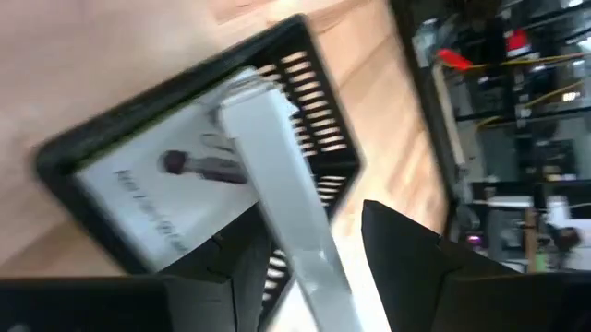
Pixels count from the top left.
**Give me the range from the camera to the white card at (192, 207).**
5.9 in

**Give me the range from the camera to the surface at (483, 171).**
162.2 in

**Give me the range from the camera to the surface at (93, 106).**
5.4 in

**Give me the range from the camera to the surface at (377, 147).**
14.4 in

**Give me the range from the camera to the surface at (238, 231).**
3.1 in

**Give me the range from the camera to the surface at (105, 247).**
3.8 in

